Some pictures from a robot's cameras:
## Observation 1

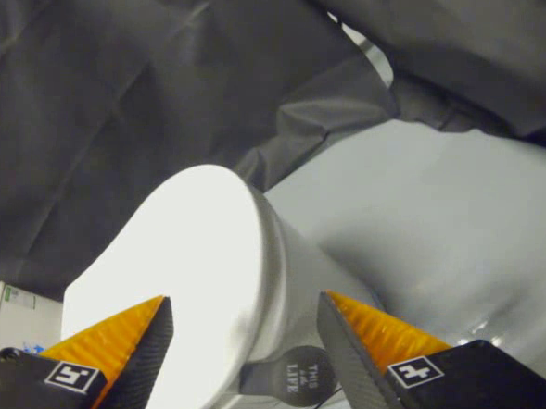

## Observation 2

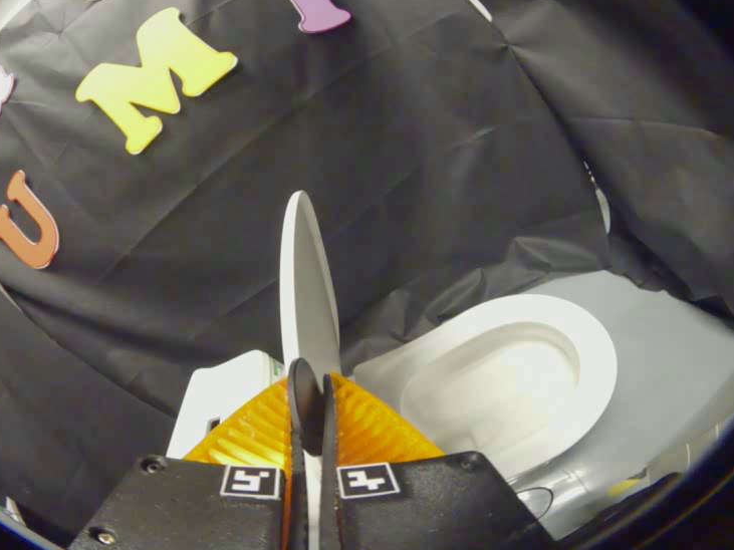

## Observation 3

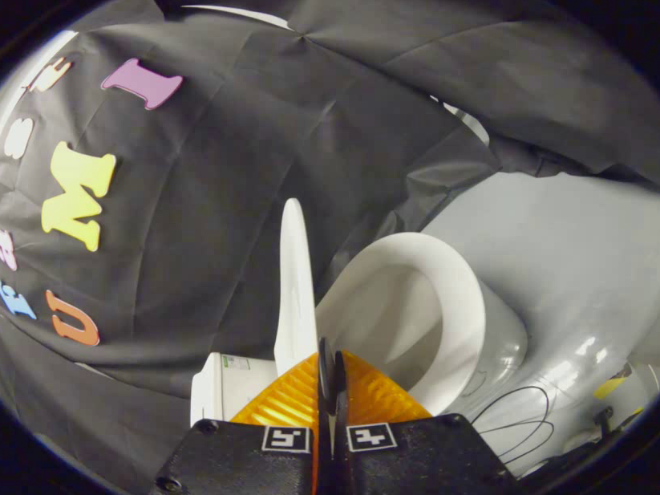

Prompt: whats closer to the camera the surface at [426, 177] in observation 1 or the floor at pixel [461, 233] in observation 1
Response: The floor at pixel [461, 233] in observation 1.

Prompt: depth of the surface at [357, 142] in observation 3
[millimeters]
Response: Roughly 899mm.

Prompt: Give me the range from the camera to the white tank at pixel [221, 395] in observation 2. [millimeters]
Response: Roughly 480mm.

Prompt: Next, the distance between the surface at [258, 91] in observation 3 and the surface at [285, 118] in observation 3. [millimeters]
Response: Roughly 157mm.

